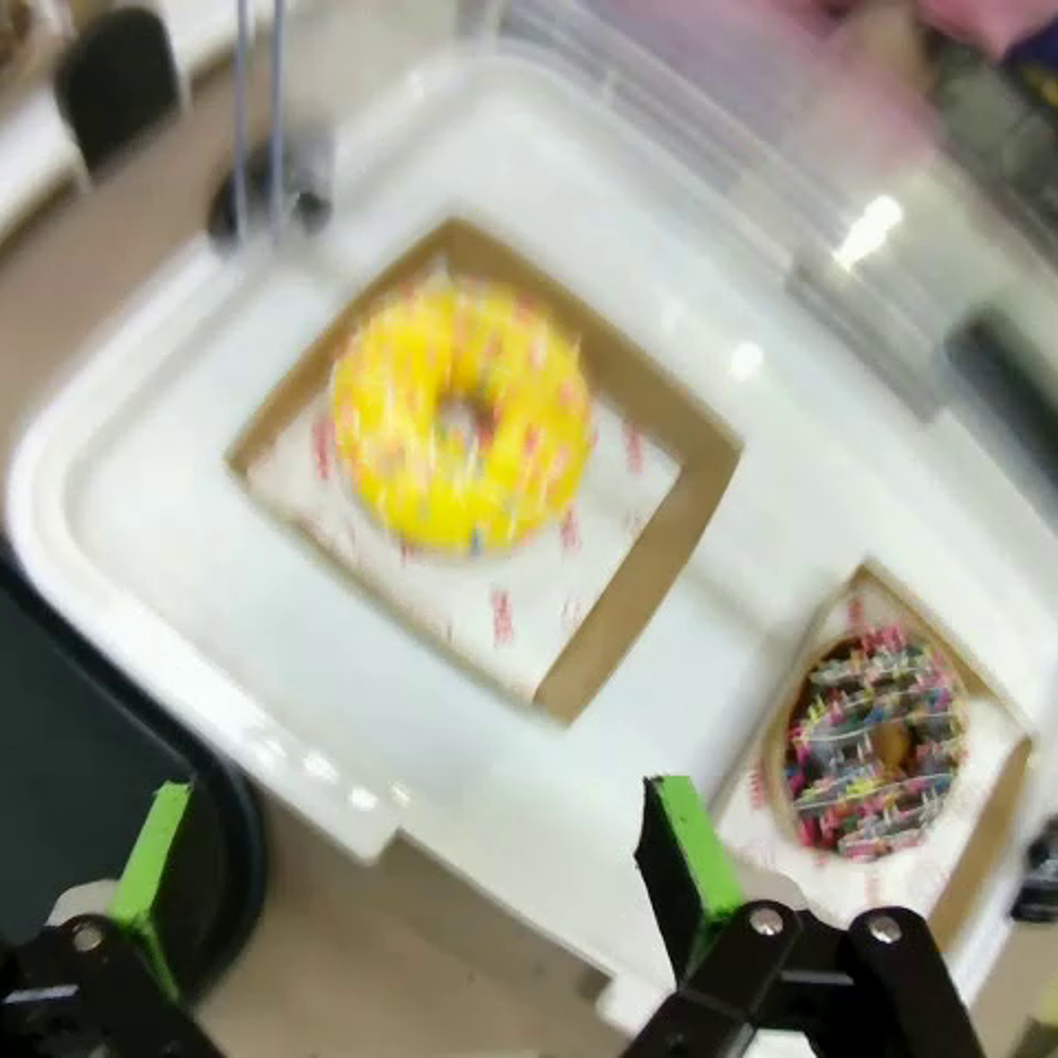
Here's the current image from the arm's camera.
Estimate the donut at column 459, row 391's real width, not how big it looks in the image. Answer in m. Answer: 0.089m or so.
